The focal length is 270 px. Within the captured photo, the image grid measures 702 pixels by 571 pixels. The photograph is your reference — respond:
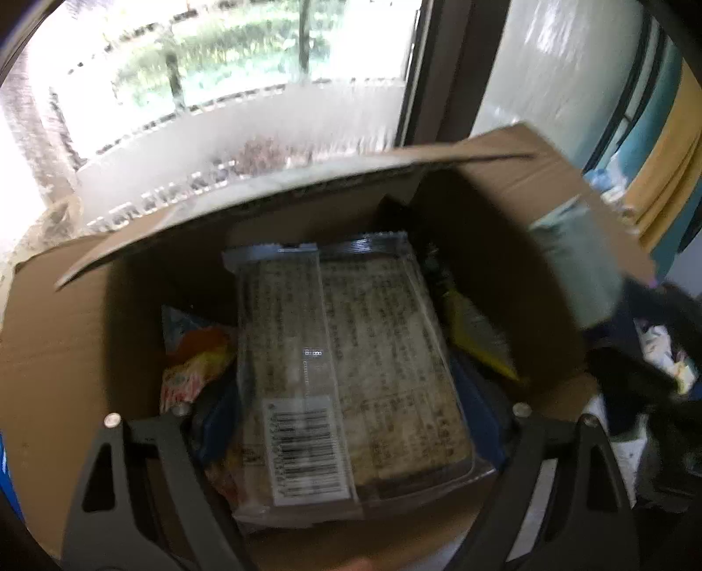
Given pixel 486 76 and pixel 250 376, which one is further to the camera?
pixel 486 76

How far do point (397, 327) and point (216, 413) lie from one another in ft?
0.256

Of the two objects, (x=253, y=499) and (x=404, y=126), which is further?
(x=404, y=126)

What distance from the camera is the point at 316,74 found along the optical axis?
19.4 cm

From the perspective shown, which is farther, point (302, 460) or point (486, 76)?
point (486, 76)

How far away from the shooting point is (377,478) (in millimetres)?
74

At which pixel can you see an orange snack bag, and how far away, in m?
[192, 364], 0.121 m

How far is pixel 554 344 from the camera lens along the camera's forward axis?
0.510 feet

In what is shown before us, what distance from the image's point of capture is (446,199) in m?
0.227

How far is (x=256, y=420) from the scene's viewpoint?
0.266ft

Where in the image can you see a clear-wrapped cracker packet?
[346, 374]

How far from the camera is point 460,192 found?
211 mm

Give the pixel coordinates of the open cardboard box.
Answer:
(52,351)

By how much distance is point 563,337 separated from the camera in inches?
5.79

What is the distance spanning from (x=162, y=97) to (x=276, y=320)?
215 mm

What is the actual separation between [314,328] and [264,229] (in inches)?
5.19

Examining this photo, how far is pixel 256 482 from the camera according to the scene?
70 millimetres

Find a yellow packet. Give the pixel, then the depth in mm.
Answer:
(478, 338), 202 mm

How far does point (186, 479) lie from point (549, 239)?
232mm

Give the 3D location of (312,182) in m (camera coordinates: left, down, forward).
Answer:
(0.012, -0.034, 0.085)

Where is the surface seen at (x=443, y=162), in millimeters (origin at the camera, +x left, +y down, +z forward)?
(-42, -53, 105)
